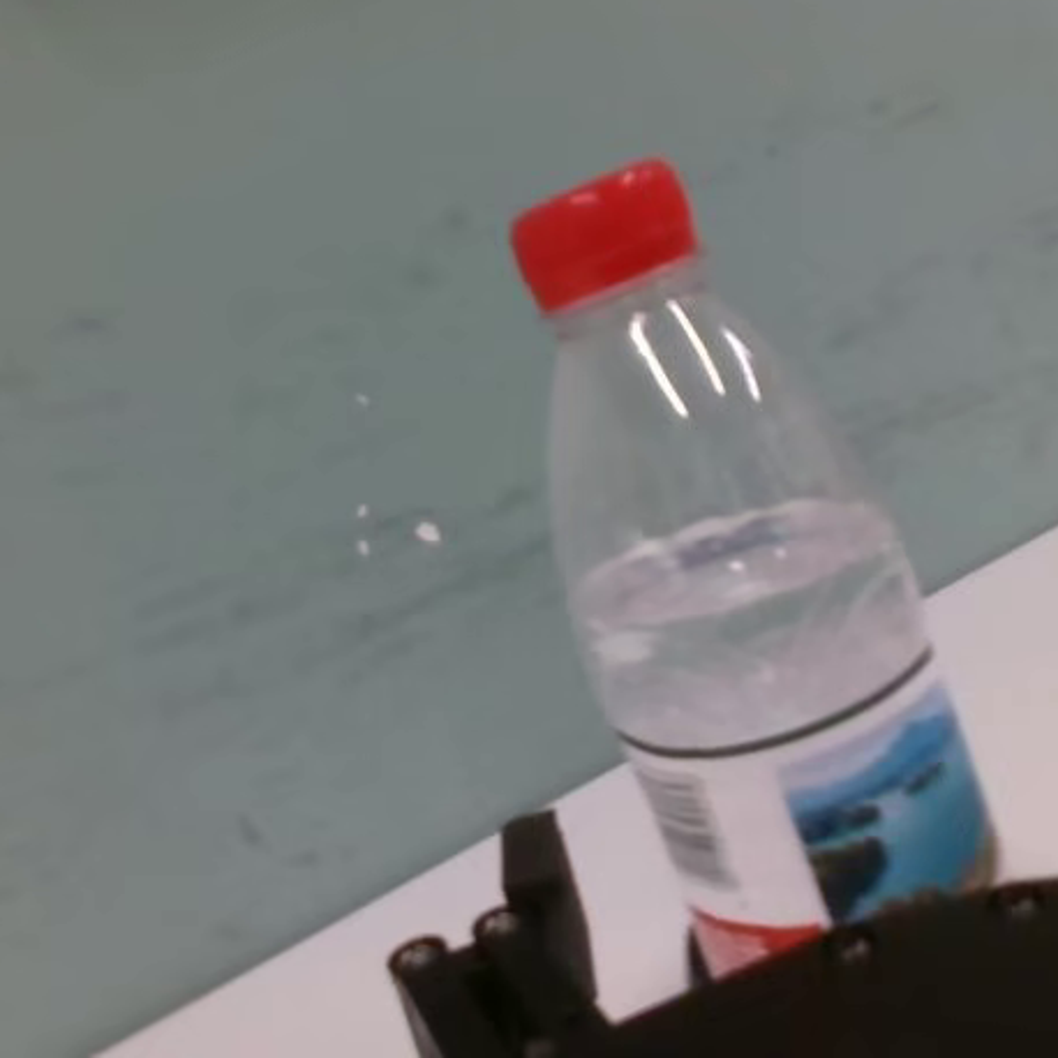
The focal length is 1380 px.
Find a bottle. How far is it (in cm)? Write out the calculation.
Pixel: (742, 597)
Opposite edges: (569, 606), (875, 501)
Size in pixels = sqrt((875 - 569)**2 + (606 - 501)**2) = 324 px
Physical size ~ 6.0 cm
Depth = focal length * physical size / size in pixels = 1380 * 6.0 / 324 = 25.6 cm
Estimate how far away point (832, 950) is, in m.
0.141
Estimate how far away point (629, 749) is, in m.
0.265
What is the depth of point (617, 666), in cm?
25.5
